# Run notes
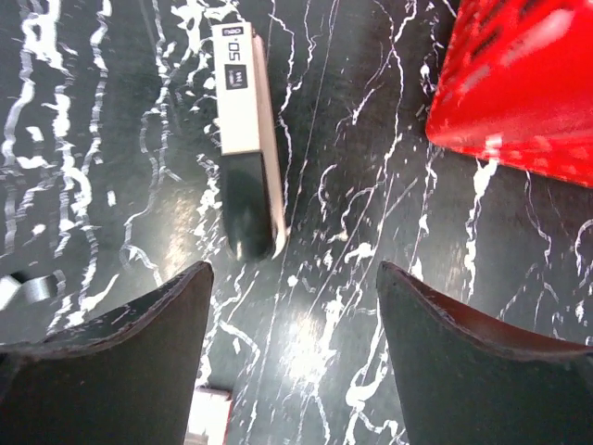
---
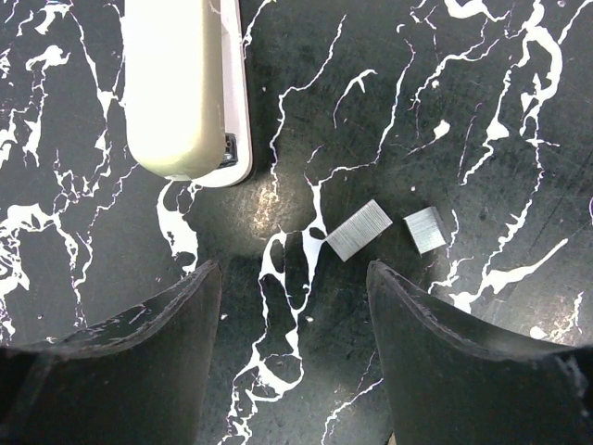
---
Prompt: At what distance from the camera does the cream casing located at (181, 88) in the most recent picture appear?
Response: Around 11.1 cm.

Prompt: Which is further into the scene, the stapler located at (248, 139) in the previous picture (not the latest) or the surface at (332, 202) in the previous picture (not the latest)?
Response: It's the surface at (332, 202) in the previous picture (not the latest).

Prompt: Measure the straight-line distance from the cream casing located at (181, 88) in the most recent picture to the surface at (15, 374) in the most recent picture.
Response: That's roughly 9.1 cm.

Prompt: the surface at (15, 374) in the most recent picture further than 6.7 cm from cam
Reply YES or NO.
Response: NO.

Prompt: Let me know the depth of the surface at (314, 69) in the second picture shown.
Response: It's 15.2 cm away.

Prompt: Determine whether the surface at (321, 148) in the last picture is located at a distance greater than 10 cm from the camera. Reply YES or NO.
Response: YES.

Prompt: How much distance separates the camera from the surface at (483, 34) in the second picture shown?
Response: I'd estimate 14.1 cm.

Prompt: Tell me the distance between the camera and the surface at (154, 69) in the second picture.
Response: 11.3 cm.

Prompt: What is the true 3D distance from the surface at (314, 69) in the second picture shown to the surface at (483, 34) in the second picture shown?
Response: Just about 6.8 cm.

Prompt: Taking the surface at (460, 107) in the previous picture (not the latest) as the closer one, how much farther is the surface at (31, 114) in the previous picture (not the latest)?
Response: by 8.1 cm

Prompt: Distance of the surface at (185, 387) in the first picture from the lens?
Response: Depth: 11.2 cm.

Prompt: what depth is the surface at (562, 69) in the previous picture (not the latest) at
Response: 9.7 cm.

